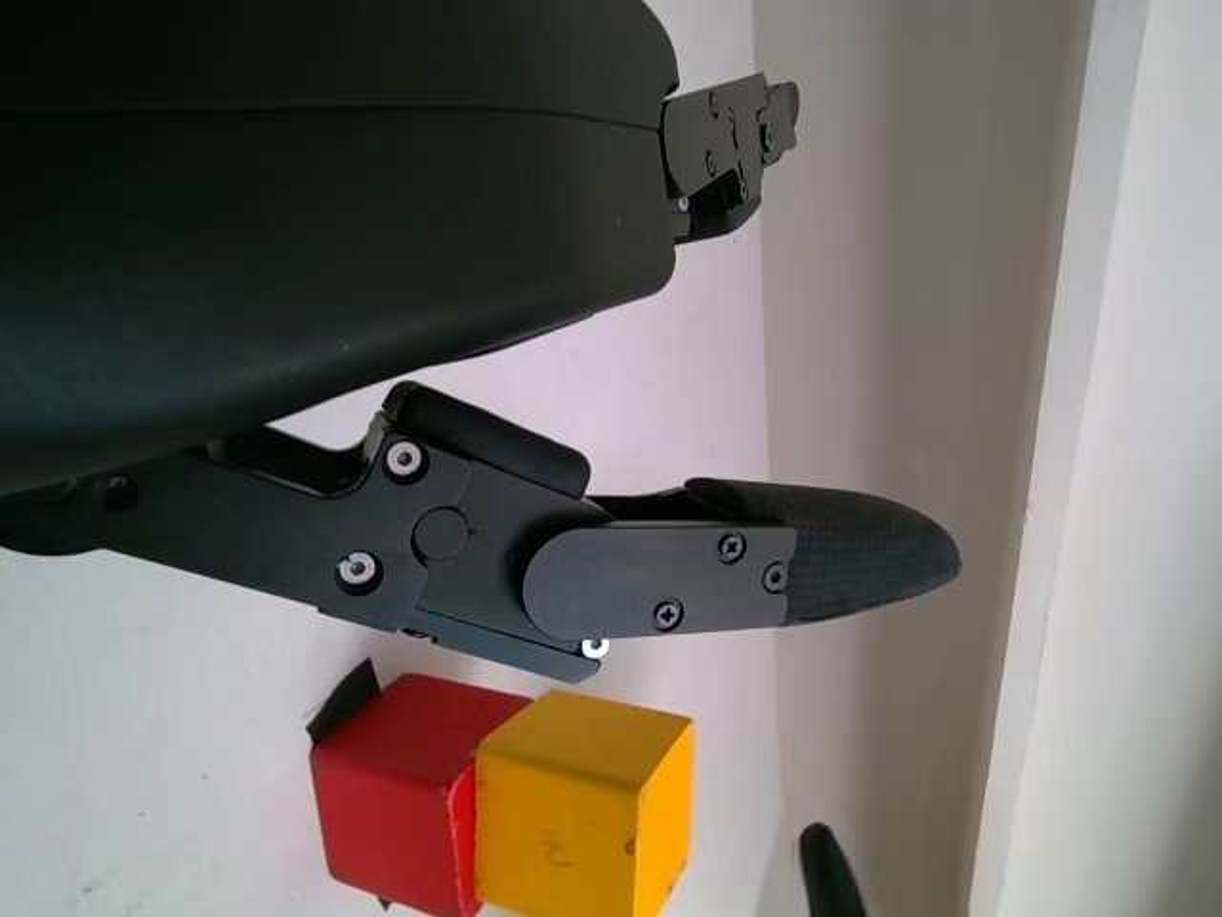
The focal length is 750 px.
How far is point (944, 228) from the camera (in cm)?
48.7
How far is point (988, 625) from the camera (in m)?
0.616
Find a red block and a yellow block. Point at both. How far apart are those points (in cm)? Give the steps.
Red block: pixel (396, 768), depth ≈ 19.7 cm
Yellow block: pixel (583, 782), depth ≈ 18.6 cm
Gap across the image ≈ 5.0 cm
Depth gap = 19.7 − 18.6 = 1.1 cm
Distance = √(gap across the image² + depth gap²) = √(5.0² + 1.1²) = 5.1 cm
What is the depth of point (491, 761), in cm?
19.6
